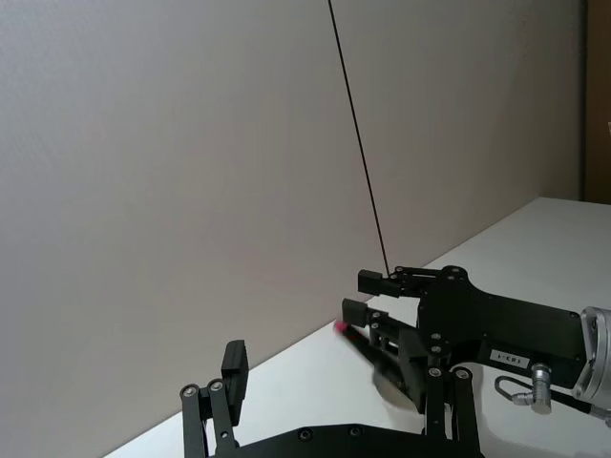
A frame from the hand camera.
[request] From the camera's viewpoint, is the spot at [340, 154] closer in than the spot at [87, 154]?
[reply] no
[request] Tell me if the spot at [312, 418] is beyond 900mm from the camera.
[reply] no
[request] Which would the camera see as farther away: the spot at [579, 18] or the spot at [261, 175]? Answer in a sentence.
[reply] Between the spot at [579, 18] and the spot at [261, 175], the object deeper in the scene is the spot at [579, 18].
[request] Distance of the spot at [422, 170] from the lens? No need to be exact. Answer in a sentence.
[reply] Along the camera's viewing axis, the spot at [422, 170] is 626mm out.
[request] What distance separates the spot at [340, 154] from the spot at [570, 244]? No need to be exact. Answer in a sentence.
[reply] The distance separating the spot at [340, 154] and the spot at [570, 244] is roughly 422mm.
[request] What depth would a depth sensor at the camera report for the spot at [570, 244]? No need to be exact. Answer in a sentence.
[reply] The spot at [570, 244] appears at a camera distance of 622mm.
